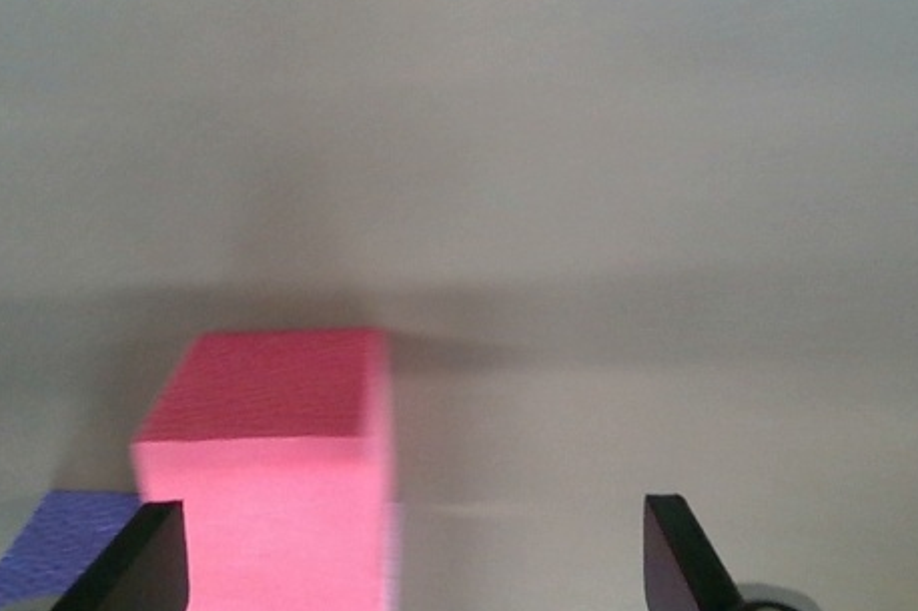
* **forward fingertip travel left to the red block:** 3.5cm.
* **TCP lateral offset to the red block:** Left 4.0cm.
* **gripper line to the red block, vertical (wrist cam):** Up 0.3cm.
